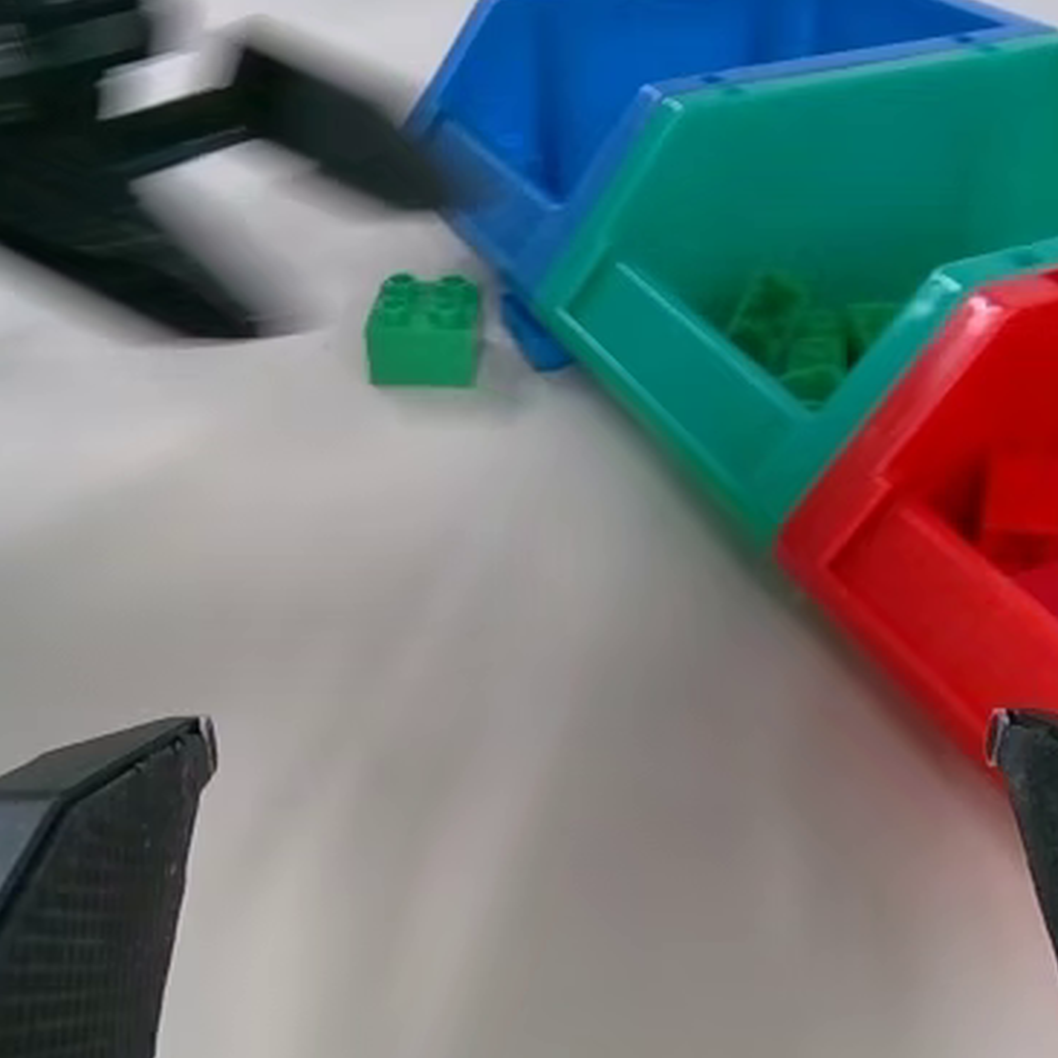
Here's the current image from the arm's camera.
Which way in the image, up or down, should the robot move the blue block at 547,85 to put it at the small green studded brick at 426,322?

down

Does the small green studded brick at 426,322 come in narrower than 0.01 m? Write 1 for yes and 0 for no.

0

